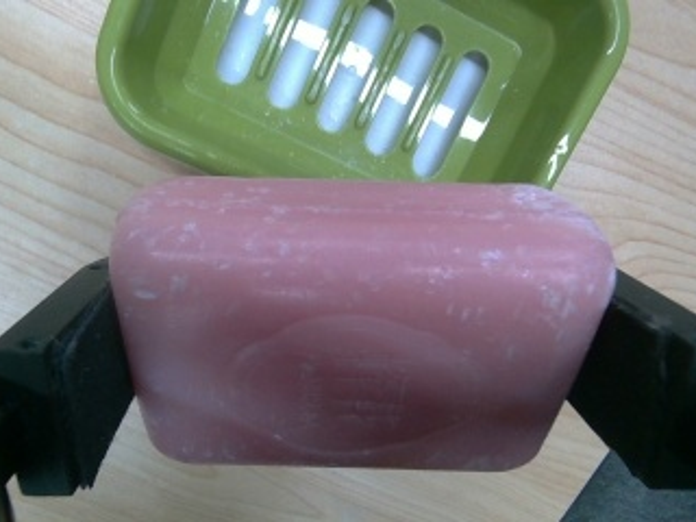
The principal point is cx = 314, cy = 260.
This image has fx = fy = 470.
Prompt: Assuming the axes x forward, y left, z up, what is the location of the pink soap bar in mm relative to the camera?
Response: (67, -7, -8)

